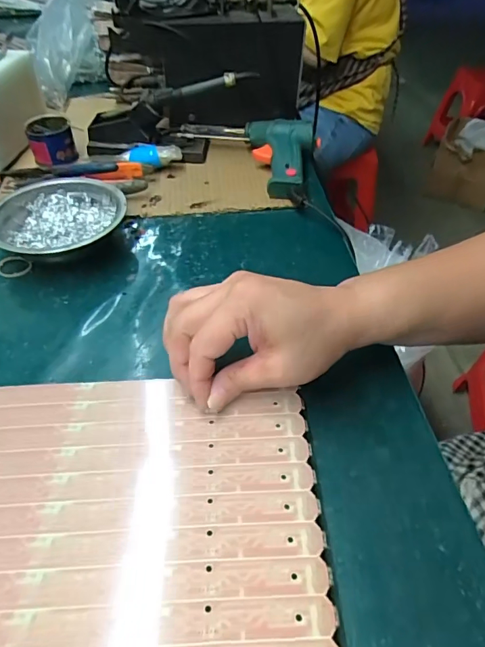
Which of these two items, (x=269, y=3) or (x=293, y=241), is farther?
(x=269, y=3)

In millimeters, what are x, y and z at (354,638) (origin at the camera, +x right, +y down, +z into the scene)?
(55, 154, 221)

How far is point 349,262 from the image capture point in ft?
1.422

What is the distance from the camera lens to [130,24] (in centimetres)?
52.2

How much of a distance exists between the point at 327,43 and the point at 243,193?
73.8 centimetres

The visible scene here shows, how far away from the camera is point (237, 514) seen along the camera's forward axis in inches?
9.68

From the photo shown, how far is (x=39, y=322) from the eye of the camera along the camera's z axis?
14.86 inches

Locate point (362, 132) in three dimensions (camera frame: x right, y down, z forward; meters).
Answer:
(0.327, -0.518, 1.188)

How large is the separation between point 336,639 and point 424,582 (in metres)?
0.062

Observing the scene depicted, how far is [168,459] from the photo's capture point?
27.0 centimetres

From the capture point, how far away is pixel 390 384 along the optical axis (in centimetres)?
32.4

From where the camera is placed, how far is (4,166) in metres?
0.534

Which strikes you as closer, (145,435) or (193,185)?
(145,435)

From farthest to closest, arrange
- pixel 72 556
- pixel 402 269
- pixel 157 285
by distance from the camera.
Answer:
pixel 157 285 → pixel 402 269 → pixel 72 556

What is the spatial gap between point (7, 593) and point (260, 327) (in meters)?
0.185

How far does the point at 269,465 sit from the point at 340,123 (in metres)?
1.086

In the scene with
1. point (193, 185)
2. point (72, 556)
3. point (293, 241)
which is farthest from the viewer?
point (193, 185)

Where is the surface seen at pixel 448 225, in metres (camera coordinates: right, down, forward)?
(0.923, -0.442, 1.973)

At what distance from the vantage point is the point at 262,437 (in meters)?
0.280

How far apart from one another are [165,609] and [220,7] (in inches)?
24.79

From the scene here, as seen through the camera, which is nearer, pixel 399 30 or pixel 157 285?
pixel 157 285

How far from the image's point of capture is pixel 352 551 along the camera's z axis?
24.8cm

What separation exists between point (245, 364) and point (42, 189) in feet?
1.046
